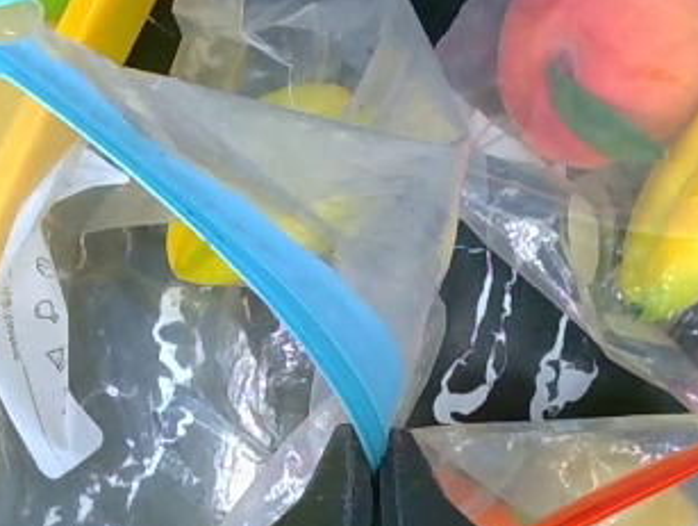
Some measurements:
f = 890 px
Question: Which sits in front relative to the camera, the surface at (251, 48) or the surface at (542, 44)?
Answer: surface at (542, 44)

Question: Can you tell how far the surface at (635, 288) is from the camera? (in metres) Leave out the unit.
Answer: 0.272

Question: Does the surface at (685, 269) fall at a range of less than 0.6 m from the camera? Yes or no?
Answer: Yes.

